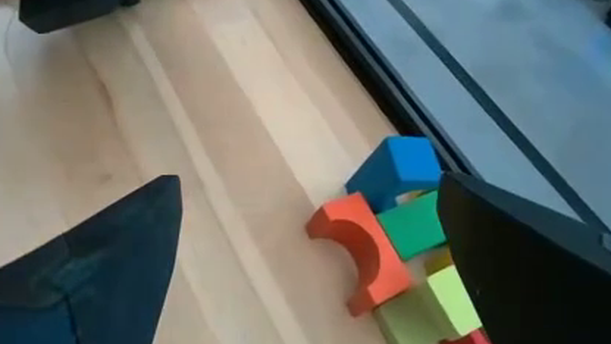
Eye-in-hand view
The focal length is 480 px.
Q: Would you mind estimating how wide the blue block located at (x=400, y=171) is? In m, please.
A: 0.030 m
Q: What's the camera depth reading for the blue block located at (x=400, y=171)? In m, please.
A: 0.267 m
